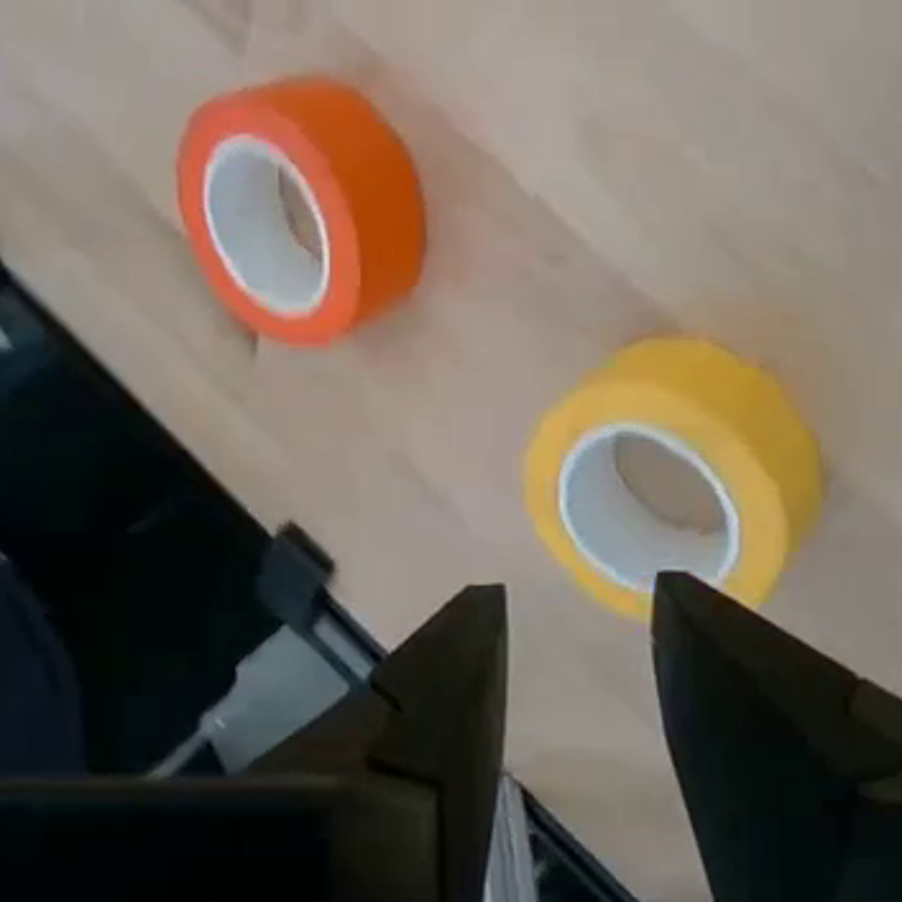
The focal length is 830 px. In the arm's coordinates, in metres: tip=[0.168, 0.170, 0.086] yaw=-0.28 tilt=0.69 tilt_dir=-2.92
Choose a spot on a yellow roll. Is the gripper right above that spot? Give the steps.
Yellow roll: pixel (683, 397)
Where the gripper would land: (806, 341)
Gap right in the picture: about -0.015 m
Gap up in the picture: about -0.006 m
Picture right, in the arm's axes = (cos(yaw), sin(yaw)) = (cos(-0.28), sin(-0.28)) = (0.961, -0.276)
Picture up, in the arm's axes = (-sin(yaw), cos(yaw)) = (0.276, 0.961)
Move = gap right * picture right + gap up * picture up = -0.015 * (0.961, -0.276) + (-0.006) * (0.276, 0.961) = (-0.016, -0.002) m
New position = tip + move = (0.168, 0.170) + (-0.016, -0.002) = (0.152, 0.168) m
Length of the move = sqrt((-0.016)^2 + (-0.002)^2) = 0.016 m
Lined up (within 0.02 m)? 0.016 < 0.02, so yes
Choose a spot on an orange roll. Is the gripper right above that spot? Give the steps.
Orange roll: pixel (297, 129)
Where the gripper would land: (806, 341)
Gap right in the picture: about -0.111 m
Gap up in the picture: about 0.028 m
Picture right, in the arm's axes = (cos(yaw), sin(yaw)) = (cos(-0.28), sin(-0.28)) = (0.961, -0.276)
Picture up, in the arm's axes = (-sin(yaw), cos(yaw)) = (0.276, 0.961)
Move = gap right * picture right + gap up * picture up = -0.111 * (0.961, -0.276) + 0.028 * (0.276, 0.961) = (-0.099, 0.058) m
New position = tip + move = (0.168, 0.170) + (-0.099, 0.058) = (0.069, 0.228) m
Length of the move = sqrt((-0.099)^2 + 0.058^2) = 0.115 m
Lined up (within 0.02 m)? 0.115 >= 0.02, so no
